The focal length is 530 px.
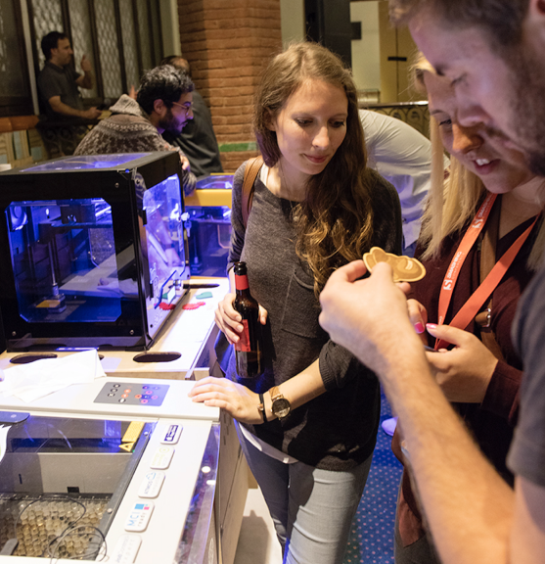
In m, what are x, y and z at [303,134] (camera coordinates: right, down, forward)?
(0.08, -0.38, 1.37)

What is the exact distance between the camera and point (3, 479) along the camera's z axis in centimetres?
101

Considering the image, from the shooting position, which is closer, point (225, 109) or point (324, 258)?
point (324, 258)

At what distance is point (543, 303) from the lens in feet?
1.55

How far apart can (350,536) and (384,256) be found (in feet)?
5.22

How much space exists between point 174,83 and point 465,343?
2.63 m

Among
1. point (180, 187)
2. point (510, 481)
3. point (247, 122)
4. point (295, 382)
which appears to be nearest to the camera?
point (510, 481)

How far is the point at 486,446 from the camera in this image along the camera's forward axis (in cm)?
108

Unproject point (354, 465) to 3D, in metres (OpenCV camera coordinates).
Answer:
(0.21, 0.47, 1.36)

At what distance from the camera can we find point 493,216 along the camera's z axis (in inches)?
45.5

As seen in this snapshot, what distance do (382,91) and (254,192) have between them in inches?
257

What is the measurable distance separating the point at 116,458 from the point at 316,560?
0.61 metres

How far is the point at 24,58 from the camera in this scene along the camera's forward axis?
4326 mm

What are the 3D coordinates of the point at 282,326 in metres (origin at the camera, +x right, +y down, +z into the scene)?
(0.03, 0.12, 1.39)

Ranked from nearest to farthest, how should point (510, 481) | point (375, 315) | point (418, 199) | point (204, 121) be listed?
point (375, 315), point (510, 481), point (418, 199), point (204, 121)

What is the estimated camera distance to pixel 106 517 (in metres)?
0.91

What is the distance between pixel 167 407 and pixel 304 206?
2.02 ft

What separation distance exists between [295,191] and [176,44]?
255 inches

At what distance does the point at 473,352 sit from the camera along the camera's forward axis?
999mm

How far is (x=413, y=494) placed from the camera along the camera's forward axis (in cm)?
120

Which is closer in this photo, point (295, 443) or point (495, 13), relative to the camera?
point (495, 13)

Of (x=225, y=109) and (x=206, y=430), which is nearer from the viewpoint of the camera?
(x=206, y=430)

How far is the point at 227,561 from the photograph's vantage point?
179 cm
